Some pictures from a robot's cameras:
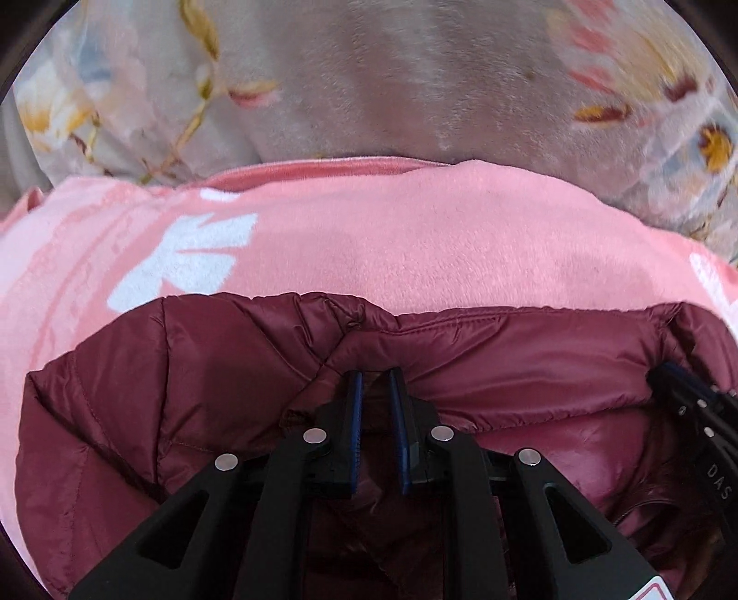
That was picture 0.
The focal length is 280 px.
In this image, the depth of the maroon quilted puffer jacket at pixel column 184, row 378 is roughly 3.7 inches.
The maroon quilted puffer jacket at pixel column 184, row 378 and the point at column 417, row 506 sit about 3.9 inches from each other.
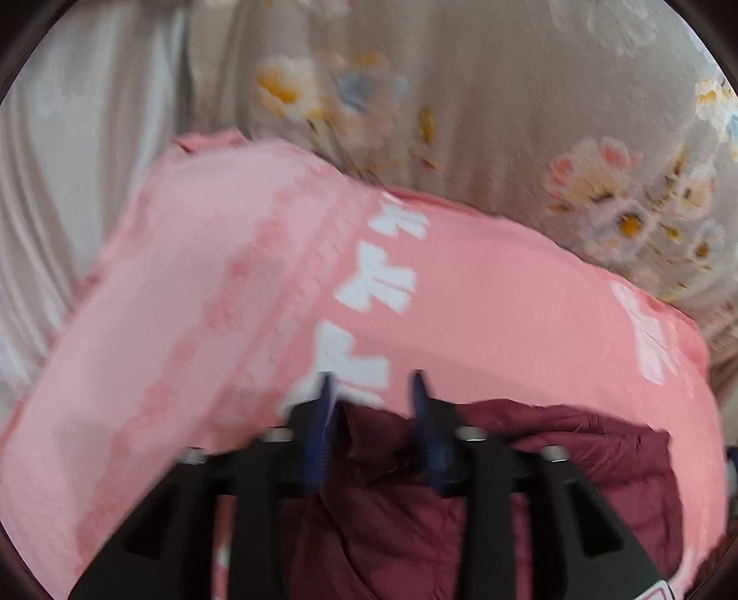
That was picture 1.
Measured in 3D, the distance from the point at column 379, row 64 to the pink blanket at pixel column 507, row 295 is 16.2 inches.
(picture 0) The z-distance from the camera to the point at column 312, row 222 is 6.8 inches.
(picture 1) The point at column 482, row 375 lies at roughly 12.1 inches from the camera.
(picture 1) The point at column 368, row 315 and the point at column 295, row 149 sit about 14.1 inches from each other.
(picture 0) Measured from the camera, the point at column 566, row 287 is 5.1 inches away.
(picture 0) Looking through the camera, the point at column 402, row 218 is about 6.5 inches away.
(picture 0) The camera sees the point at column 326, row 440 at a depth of 2.9 inches.
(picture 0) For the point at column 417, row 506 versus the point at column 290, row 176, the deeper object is the point at column 290, row 176.
